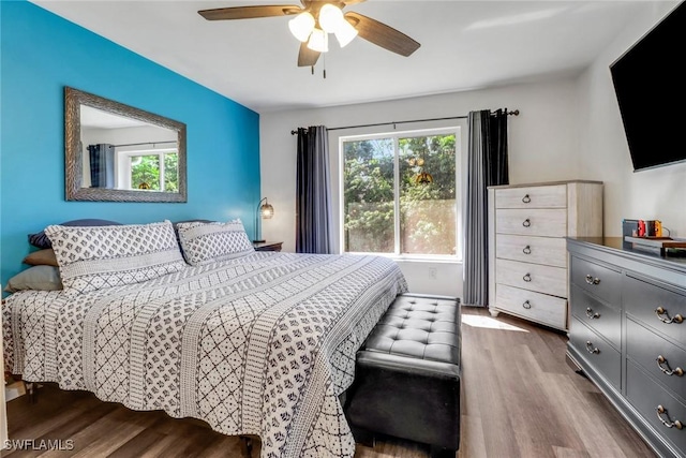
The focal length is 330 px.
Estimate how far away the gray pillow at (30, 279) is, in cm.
188.9
